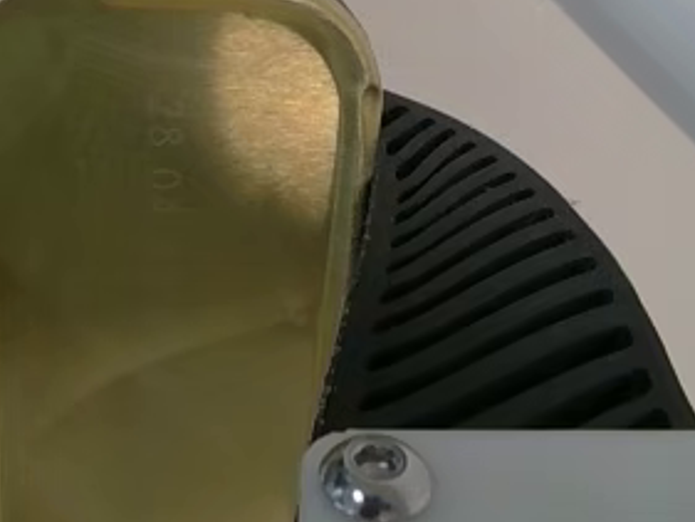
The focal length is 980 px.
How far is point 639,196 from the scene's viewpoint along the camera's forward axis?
17.49 inches

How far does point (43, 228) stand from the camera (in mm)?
99

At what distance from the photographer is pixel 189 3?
0.092 metres

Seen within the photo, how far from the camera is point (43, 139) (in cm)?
9.5

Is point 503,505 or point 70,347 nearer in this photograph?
point 503,505

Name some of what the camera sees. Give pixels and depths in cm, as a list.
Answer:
- can (159, 280): 10.4 cm

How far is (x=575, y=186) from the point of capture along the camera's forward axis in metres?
0.434

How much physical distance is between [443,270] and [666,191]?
0.386 metres

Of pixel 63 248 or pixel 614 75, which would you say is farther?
pixel 614 75

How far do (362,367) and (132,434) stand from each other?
40mm

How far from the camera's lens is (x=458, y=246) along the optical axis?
0.095 m

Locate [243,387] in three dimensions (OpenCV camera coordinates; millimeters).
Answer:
(-12, 14, 111)

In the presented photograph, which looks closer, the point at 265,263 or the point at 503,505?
the point at 503,505

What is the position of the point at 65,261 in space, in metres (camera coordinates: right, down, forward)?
(-0.030, 0.000, 0.101)

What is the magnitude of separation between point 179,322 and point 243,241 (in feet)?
0.038

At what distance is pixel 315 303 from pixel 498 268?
0.023 metres

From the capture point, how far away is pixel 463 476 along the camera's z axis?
2.61 inches

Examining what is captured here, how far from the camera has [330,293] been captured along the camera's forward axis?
10.8 cm
